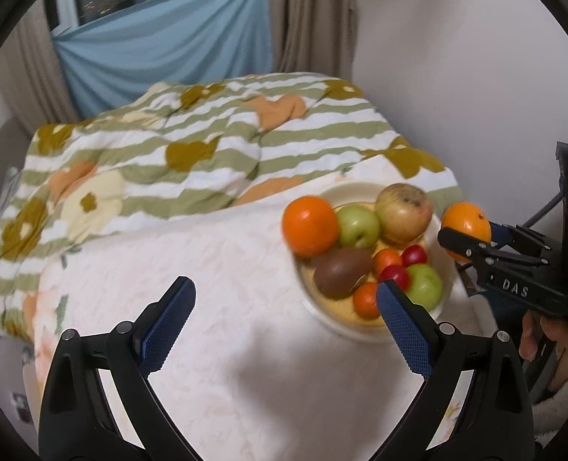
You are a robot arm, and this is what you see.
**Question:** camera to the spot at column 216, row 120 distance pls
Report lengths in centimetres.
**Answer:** 72.0

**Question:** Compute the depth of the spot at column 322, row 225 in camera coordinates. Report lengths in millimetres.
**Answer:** 203

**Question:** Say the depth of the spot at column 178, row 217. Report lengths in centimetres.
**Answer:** 46.5

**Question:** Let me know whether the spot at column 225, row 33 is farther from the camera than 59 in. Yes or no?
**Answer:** no

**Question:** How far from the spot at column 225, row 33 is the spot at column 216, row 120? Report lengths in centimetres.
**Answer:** 75.2

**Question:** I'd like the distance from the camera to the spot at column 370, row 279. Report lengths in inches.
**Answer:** 9.1

